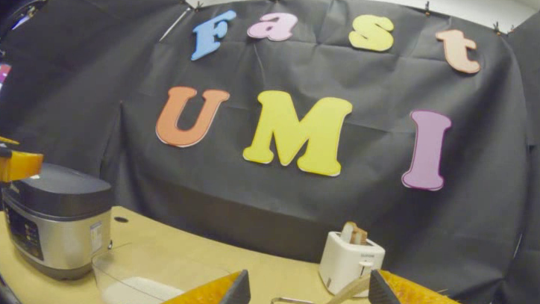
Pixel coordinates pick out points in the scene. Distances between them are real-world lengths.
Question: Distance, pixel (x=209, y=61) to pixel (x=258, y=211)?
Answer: 820 mm

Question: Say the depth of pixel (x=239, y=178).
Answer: 860 mm

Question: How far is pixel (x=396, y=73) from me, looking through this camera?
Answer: 790 mm

